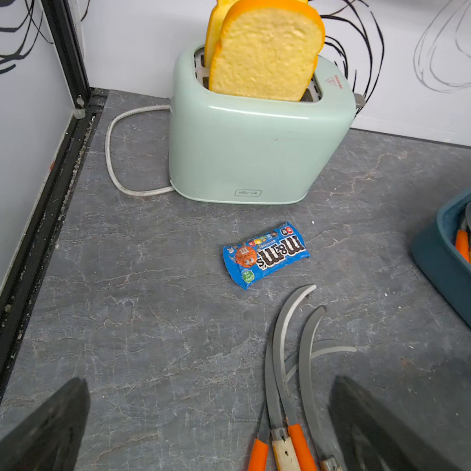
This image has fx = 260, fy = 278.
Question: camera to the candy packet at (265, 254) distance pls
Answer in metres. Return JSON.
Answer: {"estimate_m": 0.372}

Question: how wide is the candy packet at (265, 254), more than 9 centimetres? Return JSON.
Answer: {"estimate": false}

